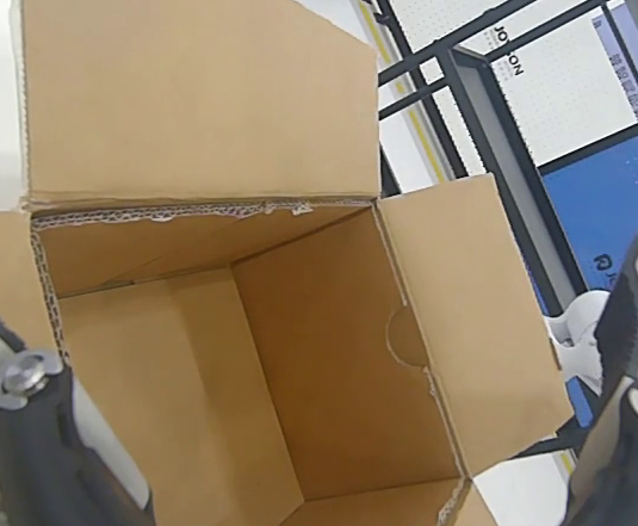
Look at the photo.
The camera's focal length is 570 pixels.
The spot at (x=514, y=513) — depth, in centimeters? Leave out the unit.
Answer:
245.3
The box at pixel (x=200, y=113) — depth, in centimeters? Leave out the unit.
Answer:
27.1
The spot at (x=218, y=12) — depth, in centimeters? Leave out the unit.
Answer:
27.9
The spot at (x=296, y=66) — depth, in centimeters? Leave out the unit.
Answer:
33.8
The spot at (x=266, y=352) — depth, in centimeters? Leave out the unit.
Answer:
52.0
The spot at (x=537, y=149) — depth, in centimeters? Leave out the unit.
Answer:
301.6
